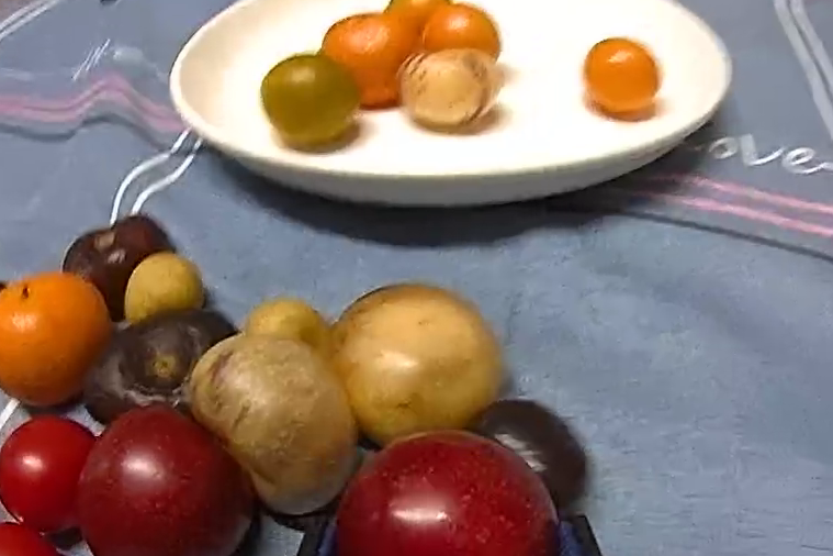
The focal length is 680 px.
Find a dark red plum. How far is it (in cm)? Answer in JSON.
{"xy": [447, 533], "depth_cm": 10.4}
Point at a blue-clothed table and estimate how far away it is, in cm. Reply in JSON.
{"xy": [792, 418], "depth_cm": 17.6}
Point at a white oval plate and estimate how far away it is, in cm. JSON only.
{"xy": [551, 165], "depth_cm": 20.4}
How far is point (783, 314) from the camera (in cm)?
20.0
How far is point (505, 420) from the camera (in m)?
0.155
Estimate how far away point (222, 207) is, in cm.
24.7
